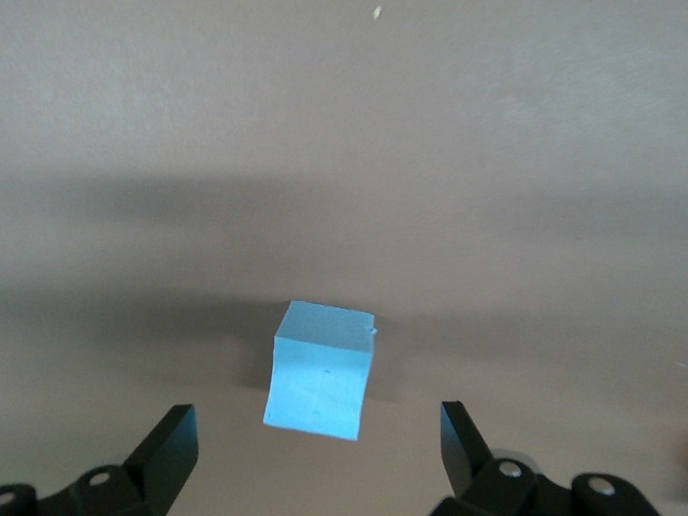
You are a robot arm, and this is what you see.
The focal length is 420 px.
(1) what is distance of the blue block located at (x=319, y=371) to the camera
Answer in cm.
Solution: 23.1
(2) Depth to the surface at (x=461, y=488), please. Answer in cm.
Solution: 12.1
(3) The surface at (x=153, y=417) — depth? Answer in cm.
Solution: 32.5
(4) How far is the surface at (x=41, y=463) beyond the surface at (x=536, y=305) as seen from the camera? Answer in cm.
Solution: 5.8
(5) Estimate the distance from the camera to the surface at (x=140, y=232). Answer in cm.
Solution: 28.2
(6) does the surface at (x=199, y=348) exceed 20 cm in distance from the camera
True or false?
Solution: true
